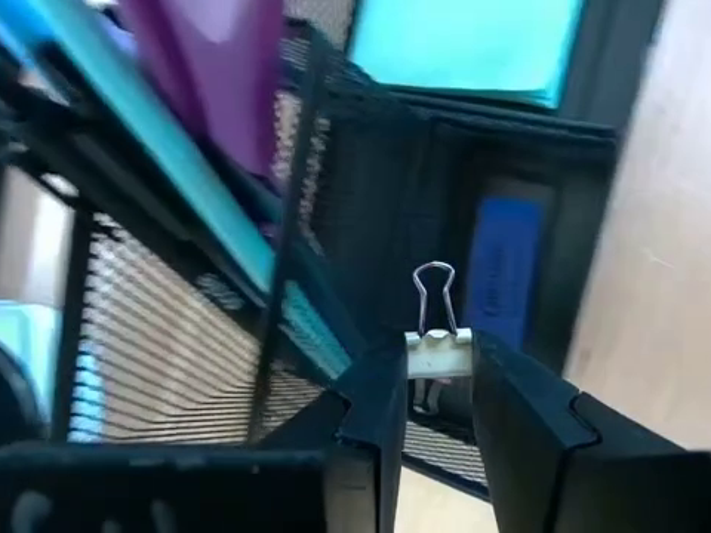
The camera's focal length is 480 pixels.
Q: How far is point (359,286) from me, looking through this camera, in millimeters? Leave out the unit.
A: 165
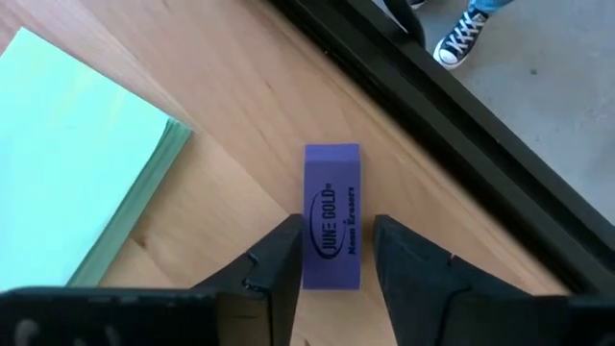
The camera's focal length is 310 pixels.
Q: How far is the purple eraser at pixel (332,216) from me, looking through this camera, in millimeters? Leave out the unit.
A: 91
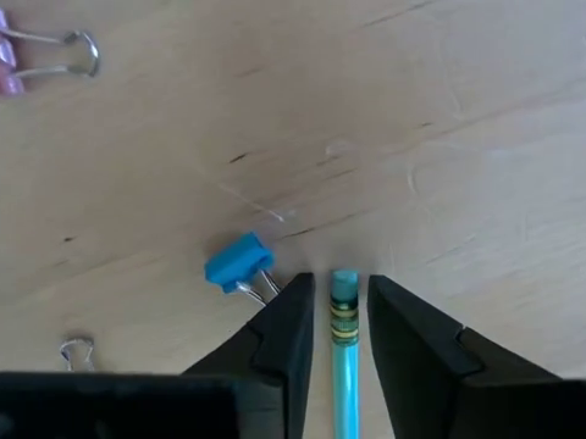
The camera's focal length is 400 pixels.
Q: How far is point (386,194) from me, looking through this camera, in millimeters? Leave out the unit.
A: 89
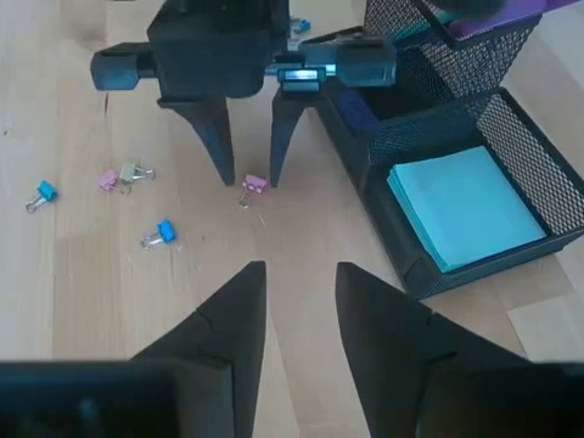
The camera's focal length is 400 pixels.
Q: How far is point (565,207) from me, looking through this camera, in millimeters? Leave out the unit.
A: 243
